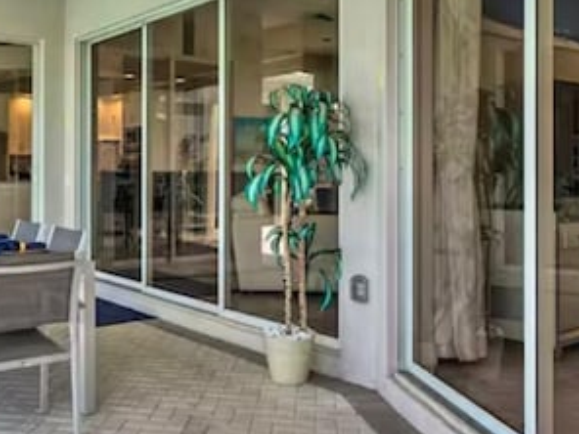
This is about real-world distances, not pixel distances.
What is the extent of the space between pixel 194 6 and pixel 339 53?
1762mm

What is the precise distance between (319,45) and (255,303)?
78.0 inches

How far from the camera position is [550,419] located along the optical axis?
2.59m

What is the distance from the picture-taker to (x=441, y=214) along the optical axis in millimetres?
3670

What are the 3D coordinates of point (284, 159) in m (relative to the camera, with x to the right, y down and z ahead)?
(-0.03, -0.33, 3.74)

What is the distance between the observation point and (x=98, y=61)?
21.9ft

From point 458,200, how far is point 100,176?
415 cm

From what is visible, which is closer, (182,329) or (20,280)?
(20,280)

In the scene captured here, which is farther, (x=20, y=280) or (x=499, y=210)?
(x=499, y=210)

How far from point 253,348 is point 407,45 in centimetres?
226

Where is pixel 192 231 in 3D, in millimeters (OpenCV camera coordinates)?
(-837, 119, 5655)

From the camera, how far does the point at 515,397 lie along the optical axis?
2976 mm

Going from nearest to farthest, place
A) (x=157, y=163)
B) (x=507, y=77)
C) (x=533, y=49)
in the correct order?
(x=533, y=49)
(x=507, y=77)
(x=157, y=163)

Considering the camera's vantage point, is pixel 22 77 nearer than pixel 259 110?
No

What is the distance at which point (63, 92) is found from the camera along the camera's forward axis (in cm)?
686

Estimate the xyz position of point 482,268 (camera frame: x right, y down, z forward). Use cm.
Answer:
(103, 27, 376)

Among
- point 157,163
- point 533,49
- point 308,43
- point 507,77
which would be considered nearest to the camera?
point 533,49

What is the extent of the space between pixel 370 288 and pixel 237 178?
1.69 meters

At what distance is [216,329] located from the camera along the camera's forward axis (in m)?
4.96

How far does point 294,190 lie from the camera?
375cm

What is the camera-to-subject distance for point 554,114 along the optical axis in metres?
2.67

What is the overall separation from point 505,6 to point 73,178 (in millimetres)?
5036

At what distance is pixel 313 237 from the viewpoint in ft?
13.9
